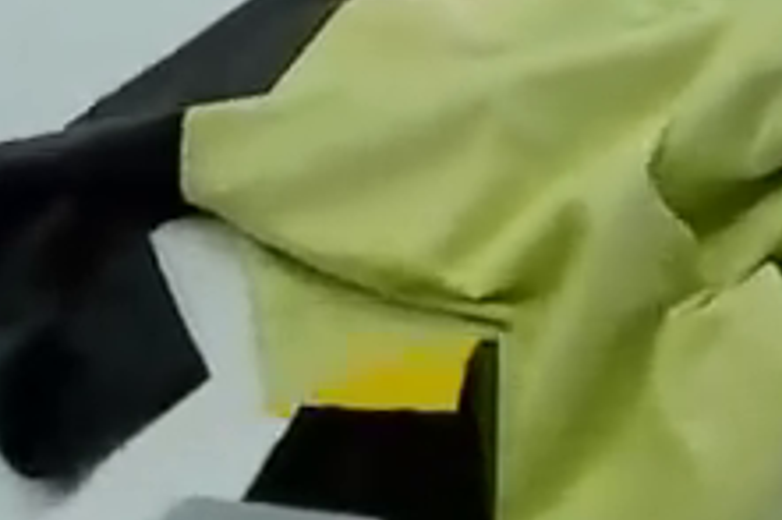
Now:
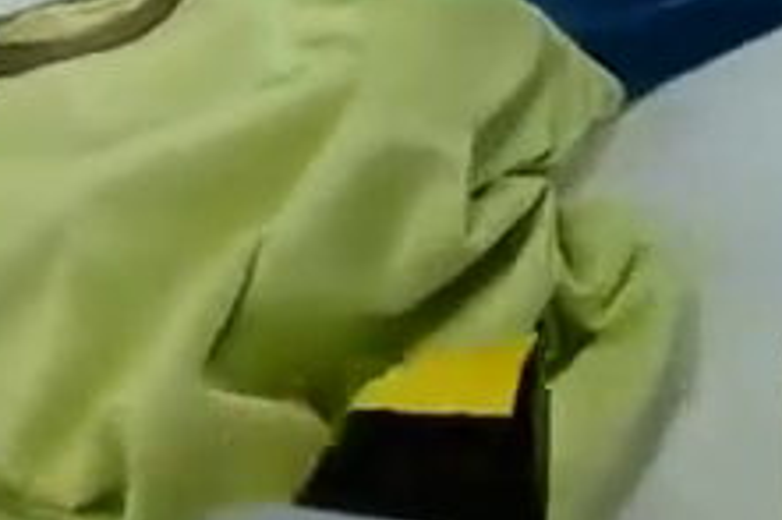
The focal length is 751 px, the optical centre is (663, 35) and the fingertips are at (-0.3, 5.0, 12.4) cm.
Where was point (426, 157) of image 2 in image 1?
out of view
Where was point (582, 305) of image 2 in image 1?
out of view
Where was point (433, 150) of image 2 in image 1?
out of view
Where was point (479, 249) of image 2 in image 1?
out of view
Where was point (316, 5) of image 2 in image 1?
out of view
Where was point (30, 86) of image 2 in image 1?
[404, 3]
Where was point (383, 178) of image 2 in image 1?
[755, 89]
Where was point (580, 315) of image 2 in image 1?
out of view
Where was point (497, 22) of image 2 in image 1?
out of view
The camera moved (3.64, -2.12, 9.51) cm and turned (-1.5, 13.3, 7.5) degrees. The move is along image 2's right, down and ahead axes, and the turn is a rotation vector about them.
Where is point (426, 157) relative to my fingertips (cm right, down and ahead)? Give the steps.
In image 1: out of view, so can't triangulate
Depth ≈ 17.1 cm
Right of the camera ≈ -5.7 cm
Down from the camera ≈ 2.9 cm
Offset = (right, down, depth) - fingertips = (-5.7, 2.9, 17.1) - (-0.3, 5.0, 12.4) = (-5.4, -2.1, 4.7) cm
Is that point where the fingertips would close? no
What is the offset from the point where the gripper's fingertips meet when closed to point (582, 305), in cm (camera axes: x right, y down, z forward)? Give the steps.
In image 1: out of view, so can't triangulate
Depth ≈ 16.7 cm
Right of the camera ≈ -1.9 cm
Down from the camera ≈ 6.3 cm
Offset = (right, down, depth) - fingertips = (-1.9, 6.3, 16.7) - (-0.3, 5.0, 12.4) = (-1.6, 1.3, 4.3) cm
Is that point where the fingertips would close? no
